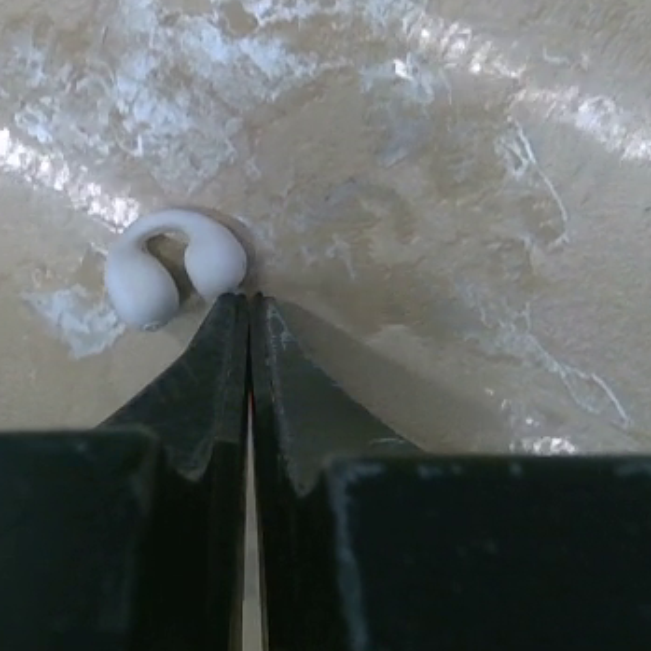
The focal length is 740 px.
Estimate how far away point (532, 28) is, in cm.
13.5
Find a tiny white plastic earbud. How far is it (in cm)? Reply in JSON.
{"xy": [140, 288], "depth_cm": 15.0}
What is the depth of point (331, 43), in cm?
14.3
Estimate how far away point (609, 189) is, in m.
0.136
